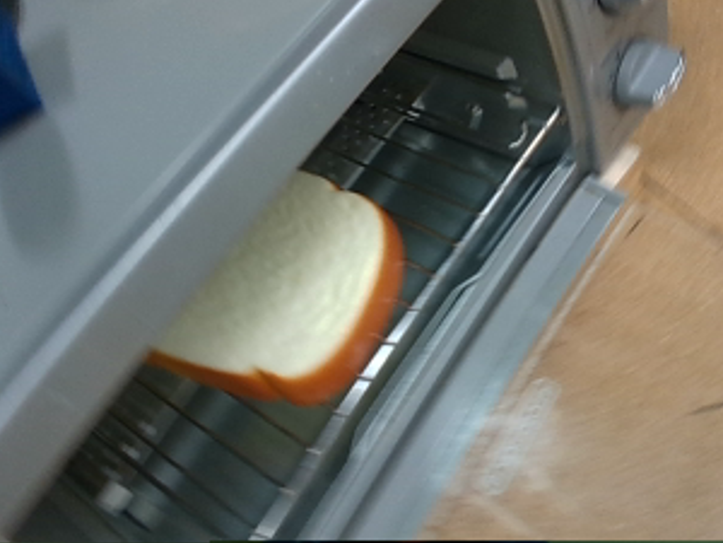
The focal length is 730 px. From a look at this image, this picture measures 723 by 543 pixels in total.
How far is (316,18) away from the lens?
25.1cm

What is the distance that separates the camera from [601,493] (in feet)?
1.24

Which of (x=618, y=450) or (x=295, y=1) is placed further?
(x=618, y=450)

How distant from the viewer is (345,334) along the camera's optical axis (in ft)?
0.96

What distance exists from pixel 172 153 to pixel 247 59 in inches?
1.67

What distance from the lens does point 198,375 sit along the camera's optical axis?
31.2 cm

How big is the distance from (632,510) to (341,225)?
20.6 cm

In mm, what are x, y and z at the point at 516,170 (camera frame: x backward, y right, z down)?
(-346, 73, -48)

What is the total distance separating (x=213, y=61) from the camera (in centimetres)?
25.2

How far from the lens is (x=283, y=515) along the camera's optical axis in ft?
0.95

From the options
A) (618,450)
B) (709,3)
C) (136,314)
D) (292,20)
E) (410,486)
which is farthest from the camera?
(709,3)

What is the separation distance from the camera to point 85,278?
0.719 ft

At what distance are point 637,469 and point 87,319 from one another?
287 mm

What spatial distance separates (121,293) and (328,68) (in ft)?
0.33

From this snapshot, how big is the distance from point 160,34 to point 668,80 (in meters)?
0.24

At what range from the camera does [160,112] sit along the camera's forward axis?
0.809 ft

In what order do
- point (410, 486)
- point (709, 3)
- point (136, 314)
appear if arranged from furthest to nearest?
point (709, 3) > point (410, 486) > point (136, 314)

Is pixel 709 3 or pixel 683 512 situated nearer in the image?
pixel 683 512

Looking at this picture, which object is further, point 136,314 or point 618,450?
point 618,450

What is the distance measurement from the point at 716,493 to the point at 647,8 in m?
0.24

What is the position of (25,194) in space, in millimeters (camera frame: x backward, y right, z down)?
(-245, -110, -25)

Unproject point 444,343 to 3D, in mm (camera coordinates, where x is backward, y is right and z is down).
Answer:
(-353, 40, 35)

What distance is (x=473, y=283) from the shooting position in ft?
1.19
